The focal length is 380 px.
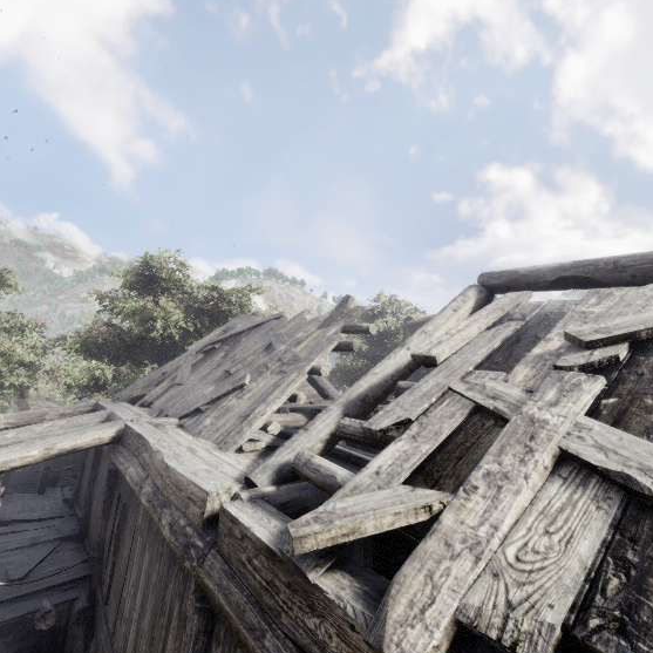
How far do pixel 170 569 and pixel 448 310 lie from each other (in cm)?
531

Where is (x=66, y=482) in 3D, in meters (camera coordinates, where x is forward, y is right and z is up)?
(21.47, -14.97, -8.96)

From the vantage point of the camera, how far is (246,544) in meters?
3.09

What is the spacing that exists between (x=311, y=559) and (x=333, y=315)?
266 inches

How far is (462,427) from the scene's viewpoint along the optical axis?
3186 millimetres

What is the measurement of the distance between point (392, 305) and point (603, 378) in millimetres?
25400

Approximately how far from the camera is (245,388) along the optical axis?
7842mm

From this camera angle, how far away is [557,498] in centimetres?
225

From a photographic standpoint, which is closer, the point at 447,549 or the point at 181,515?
the point at 447,549

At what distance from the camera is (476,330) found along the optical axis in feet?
15.8

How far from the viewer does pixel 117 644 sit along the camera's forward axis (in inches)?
214

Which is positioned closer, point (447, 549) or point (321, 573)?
point (447, 549)

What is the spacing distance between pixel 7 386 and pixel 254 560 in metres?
16.6

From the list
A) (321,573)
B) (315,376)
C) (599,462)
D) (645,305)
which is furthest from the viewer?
(315,376)

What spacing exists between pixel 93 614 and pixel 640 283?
10370mm

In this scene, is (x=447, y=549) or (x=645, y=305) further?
(x=645, y=305)

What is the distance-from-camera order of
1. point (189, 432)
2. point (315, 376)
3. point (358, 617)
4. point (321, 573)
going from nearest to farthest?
point (358, 617) → point (321, 573) → point (189, 432) → point (315, 376)

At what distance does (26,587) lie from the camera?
6988mm

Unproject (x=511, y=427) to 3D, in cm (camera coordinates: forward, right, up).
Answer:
(285, 137, -75)

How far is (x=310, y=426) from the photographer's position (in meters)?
4.61

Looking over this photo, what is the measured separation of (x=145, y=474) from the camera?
5756 mm

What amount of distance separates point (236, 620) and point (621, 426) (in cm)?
311

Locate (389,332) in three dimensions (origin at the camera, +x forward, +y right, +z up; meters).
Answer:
(28.08, 4.65, -0.45)
